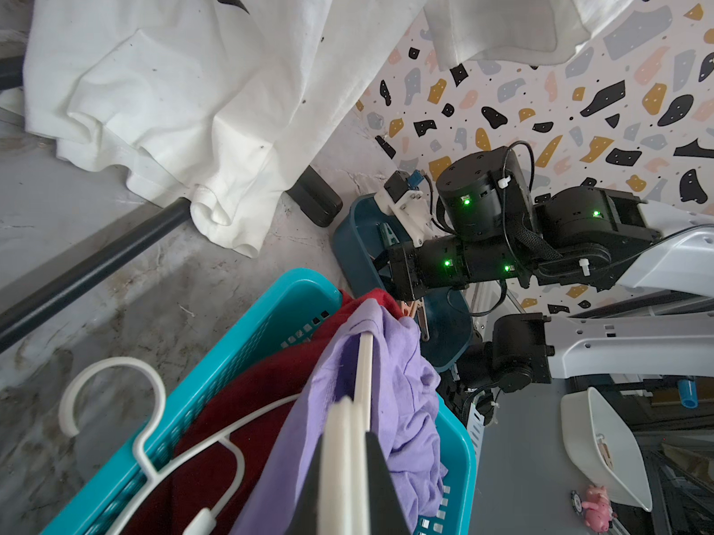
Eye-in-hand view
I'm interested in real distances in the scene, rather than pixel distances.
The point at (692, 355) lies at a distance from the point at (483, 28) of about three hundred seventy-eight millimetres.
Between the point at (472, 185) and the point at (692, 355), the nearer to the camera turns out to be the point at (472, 185).
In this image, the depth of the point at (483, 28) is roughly two hundred twenty-three millimetres.
